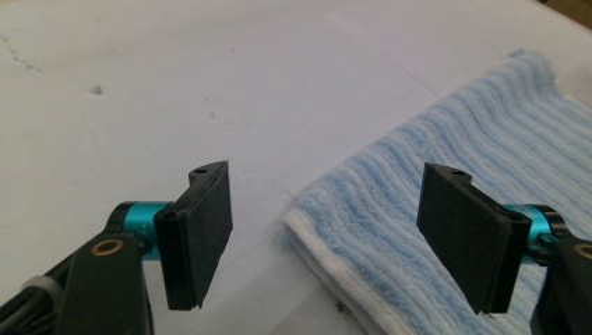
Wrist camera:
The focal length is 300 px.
true distance the surface at (9, 109) to the surface at (152, 265) - 4.4 inches
the surface at (97, 123) rearward offset from the surface at (76, 235) - 1.2 inches
the surface at (390, 208) distance from lens - 5.8 inches
the surface at (165, 74) or the surface at (9, 109) nearer camera - the surface at (9, 109)
the surface at (152, 265) distance from lens - 3.6 inches
the surface at (78, 134) depth estimate - 5.4 inches
the surface at (390, 208) / the surface at (165, 74) distance - 5.6 inches
